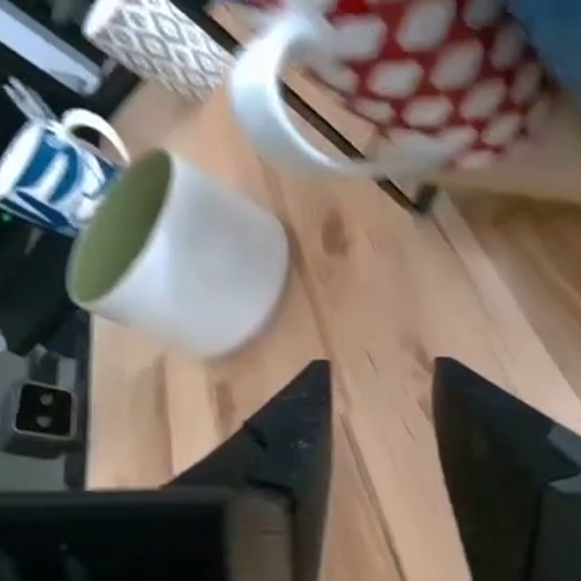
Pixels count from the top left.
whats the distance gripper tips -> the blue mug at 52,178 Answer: 39.4 cm
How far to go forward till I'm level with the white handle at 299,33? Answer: 4.9 cm
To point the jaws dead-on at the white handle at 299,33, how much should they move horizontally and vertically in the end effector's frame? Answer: 2.0 cm to the left, 7.1 cm up
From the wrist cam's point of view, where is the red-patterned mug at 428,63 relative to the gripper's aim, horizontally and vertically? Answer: 1.5 cm to the right, 6.4 cm up
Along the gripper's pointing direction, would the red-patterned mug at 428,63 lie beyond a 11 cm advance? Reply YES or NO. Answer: NO
